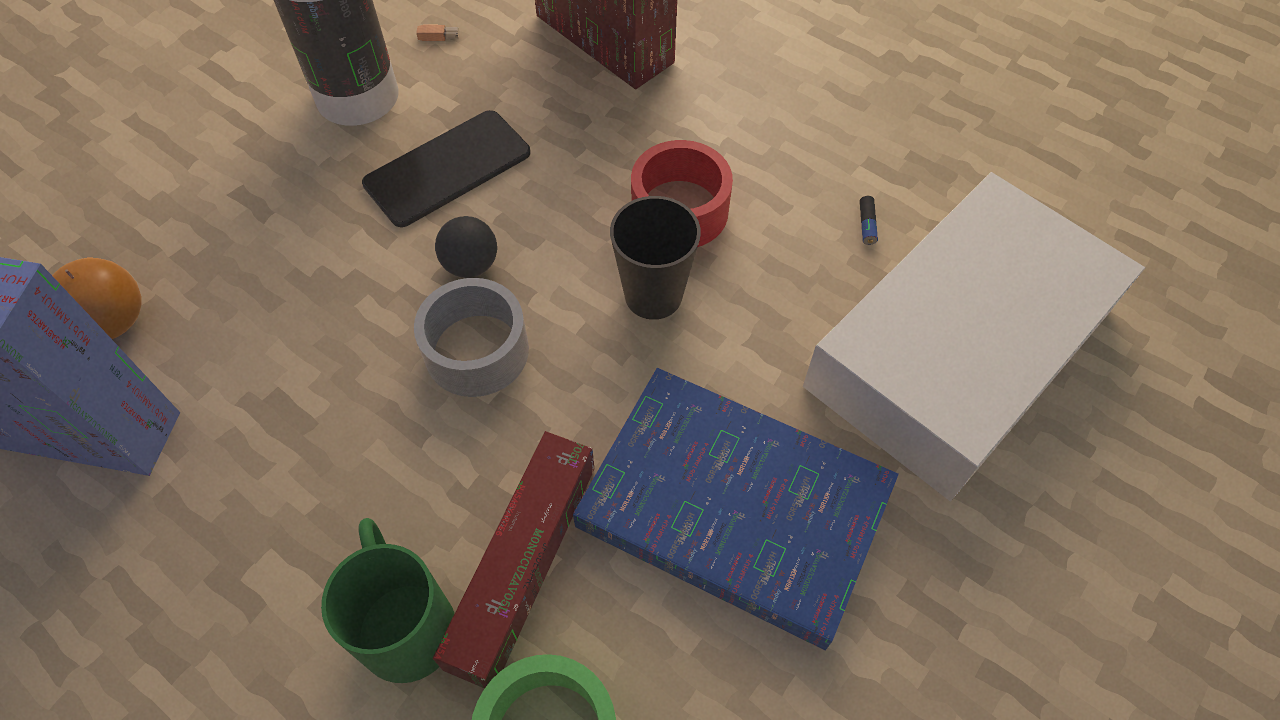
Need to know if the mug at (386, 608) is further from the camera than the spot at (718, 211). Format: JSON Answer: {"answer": false}
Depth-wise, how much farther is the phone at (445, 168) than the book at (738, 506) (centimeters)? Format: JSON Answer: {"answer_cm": 20.3}
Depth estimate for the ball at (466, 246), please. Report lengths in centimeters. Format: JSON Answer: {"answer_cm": 83.4}
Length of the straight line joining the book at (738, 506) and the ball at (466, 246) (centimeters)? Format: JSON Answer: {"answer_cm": 33.4}
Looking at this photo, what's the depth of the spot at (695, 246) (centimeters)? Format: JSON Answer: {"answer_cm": 77.7}
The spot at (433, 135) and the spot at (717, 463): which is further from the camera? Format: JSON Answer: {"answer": "spot at (433, 135)"}
